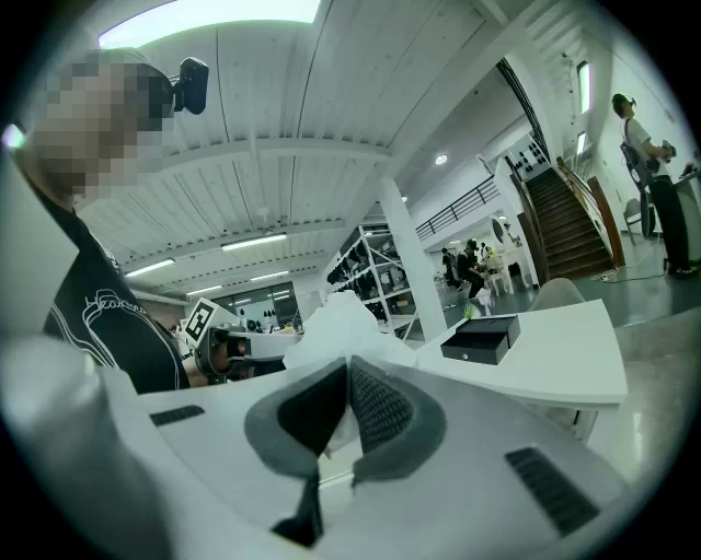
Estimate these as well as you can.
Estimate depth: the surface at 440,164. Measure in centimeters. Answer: 556.5 centimeters, roughly.
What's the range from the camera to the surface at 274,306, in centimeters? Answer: 560.2 centimeters.
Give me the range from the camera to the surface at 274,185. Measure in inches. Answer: The depth is 78.4 inches.
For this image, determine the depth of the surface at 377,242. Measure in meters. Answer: About 2.523 meters.
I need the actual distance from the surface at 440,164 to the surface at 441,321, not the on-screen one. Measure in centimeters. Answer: It's about 685.6 centimeters.
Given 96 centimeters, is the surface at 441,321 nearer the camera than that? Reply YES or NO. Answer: NO
